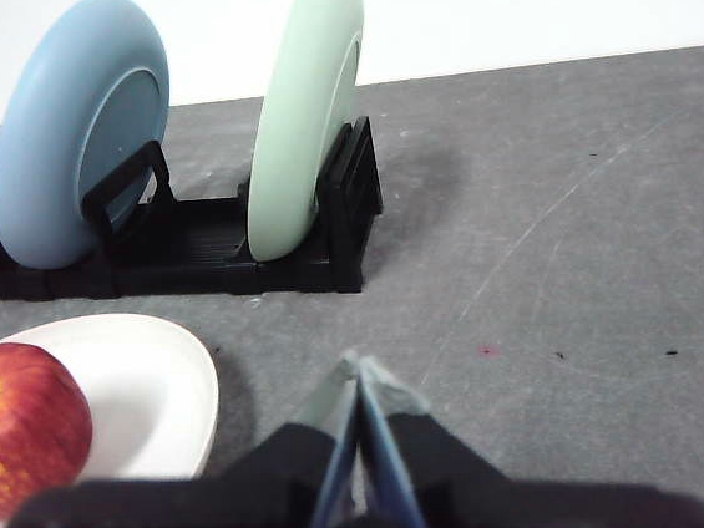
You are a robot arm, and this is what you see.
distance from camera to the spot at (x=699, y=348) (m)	0.280
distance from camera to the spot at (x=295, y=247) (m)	0.355
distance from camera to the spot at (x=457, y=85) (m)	0.682
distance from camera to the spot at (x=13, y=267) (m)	0.454
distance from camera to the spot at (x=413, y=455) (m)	0.086
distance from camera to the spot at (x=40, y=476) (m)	0.237
